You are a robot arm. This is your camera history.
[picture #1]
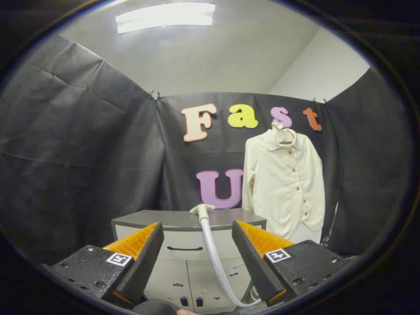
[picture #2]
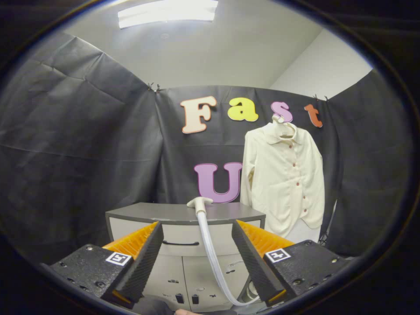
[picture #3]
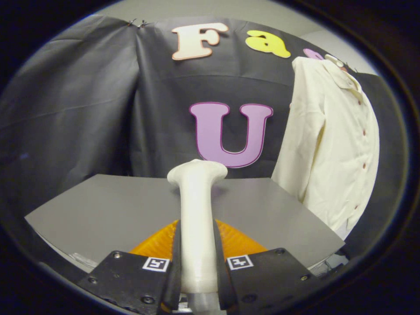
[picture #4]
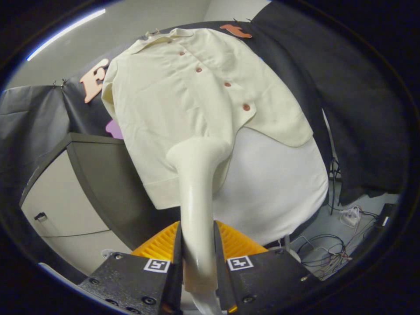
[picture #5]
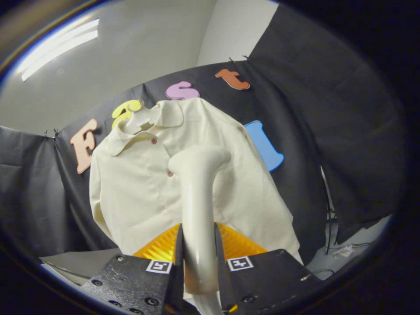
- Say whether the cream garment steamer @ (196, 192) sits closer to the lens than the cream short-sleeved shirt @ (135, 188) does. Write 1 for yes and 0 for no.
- 1
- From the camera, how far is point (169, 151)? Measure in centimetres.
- About 32.8 cm
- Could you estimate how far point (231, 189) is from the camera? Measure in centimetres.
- About 30.2 cm
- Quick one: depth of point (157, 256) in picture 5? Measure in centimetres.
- About 7.2 cm
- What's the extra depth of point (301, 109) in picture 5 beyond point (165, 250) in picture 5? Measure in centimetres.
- About 71.3 cm
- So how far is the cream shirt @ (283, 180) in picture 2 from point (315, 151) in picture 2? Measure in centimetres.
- About 30.4 cm
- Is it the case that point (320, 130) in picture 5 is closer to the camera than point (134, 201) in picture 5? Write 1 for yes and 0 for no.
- 0
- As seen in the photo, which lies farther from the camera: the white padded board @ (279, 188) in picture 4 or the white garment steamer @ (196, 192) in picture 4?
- The white padded board
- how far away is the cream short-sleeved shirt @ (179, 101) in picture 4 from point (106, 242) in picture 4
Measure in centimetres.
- About 33.5 cm
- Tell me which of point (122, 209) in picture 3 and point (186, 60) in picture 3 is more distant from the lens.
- Point (186, 60) in picture 3
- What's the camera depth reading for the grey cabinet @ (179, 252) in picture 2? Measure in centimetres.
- About 33.8 cm
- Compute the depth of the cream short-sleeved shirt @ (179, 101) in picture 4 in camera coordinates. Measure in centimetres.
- About 26.9 cm
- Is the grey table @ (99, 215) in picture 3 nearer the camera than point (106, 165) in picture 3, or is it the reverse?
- The grey table @ (99, 215) in picture 3
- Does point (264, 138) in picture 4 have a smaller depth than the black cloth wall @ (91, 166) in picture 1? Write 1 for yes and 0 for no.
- 1
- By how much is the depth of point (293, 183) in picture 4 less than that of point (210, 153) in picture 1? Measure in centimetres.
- 71.8 cm
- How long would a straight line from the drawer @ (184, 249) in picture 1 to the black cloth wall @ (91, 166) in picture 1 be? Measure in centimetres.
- About 53.1 cm
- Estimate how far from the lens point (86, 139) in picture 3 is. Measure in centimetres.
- About 30.5 cm
